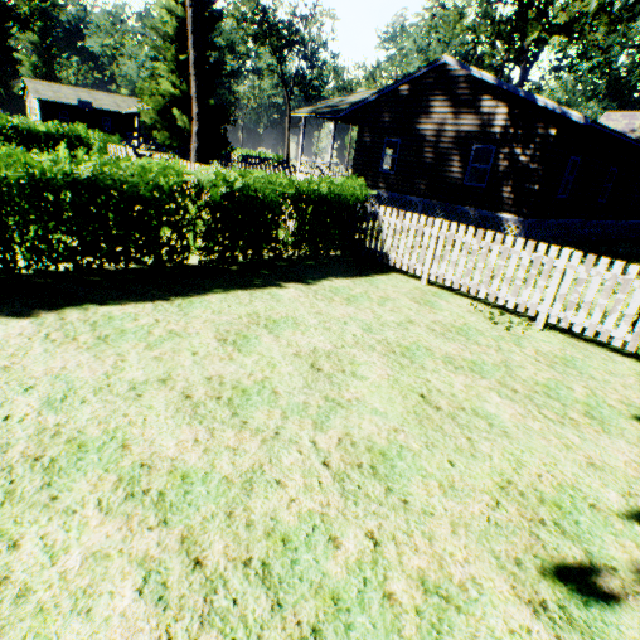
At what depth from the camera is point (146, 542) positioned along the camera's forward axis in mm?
2412

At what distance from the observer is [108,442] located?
315cm

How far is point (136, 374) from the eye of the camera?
4112 millimetres

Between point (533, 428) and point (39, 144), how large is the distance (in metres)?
31.1

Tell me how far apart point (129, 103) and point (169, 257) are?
210 feet

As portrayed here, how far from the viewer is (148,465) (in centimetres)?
299

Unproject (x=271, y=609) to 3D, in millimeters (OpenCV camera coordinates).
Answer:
(-264, 1575, 2146)

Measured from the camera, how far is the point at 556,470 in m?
3.56

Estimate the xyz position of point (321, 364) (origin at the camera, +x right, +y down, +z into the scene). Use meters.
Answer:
(0.02, 0.54, 4.83)

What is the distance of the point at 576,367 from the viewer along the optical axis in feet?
18.9

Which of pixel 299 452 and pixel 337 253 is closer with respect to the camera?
pixel 299 452

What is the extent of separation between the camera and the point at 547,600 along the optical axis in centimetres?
240

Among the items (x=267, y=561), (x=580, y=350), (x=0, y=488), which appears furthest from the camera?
(x=580, y=350)

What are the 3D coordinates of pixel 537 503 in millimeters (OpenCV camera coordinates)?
(1711, 1447, 3152)

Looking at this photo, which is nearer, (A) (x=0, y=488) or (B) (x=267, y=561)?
(B) (x=267, y=561)

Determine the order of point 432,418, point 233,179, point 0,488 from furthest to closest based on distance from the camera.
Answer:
point 233,179 → point 432,418 → point 0,488

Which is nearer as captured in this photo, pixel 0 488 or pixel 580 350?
pixel 0 488

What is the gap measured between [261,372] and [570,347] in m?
5.06

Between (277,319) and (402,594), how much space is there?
415cm

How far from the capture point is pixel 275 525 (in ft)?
8.66

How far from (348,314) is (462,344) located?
181cm

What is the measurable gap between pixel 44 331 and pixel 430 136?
1836 cm

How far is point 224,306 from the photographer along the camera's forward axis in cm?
617
